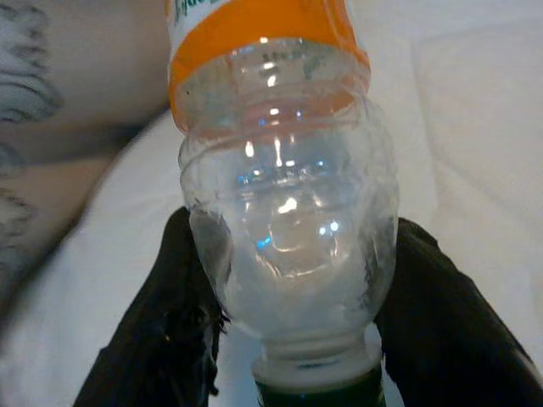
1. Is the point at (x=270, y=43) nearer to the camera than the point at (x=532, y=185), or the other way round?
The point at (x=270, y=43) is closer to the camera.
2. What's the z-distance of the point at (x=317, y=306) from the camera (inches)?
2.7 inches or so.
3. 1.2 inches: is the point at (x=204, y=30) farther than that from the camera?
yes
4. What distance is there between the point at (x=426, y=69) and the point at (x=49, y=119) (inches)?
About 7.2 inches.
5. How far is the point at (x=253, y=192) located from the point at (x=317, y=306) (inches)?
Around 1.0 inches, point to point.
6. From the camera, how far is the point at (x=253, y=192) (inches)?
2.7 inches.
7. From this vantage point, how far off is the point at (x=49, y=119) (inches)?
Its depth is about 6.8 inches.
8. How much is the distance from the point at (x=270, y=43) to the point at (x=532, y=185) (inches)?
Roughly 4.1 inches.
